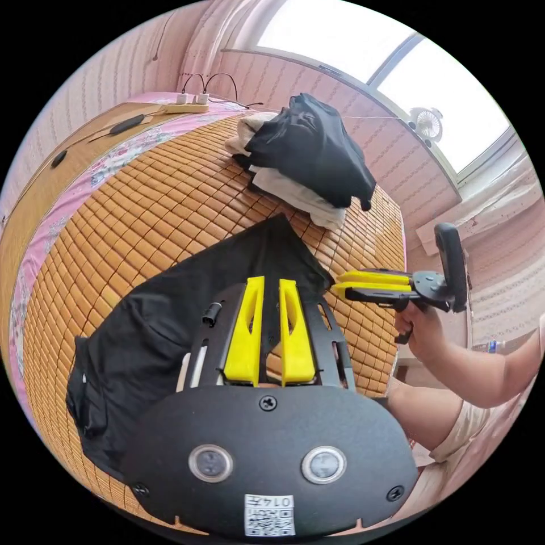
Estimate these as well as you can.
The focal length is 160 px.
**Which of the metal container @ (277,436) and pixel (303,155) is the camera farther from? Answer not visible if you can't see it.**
not visible

**Estimate how far from the lens the woven bamboo mat @ (170,186) is. I need it in mm. Answer not visible if you can't see it.**
257

